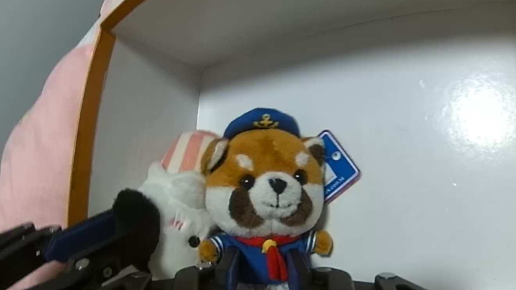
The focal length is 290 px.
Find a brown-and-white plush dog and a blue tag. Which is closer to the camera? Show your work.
Brown-and-white plush dog: pixel (263, 174), depth: about 15.1 cm
Blue tag: pixel (341, 170), depth: about 18.1 cm
Depths: 15.1 < 18.1
Closer to the camera: brown-and-white plush dog
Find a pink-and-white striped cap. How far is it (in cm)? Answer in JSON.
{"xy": [183, 156], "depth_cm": 19.0}
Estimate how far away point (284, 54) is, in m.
0.215
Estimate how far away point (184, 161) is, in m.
0.187
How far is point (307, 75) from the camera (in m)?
0.203
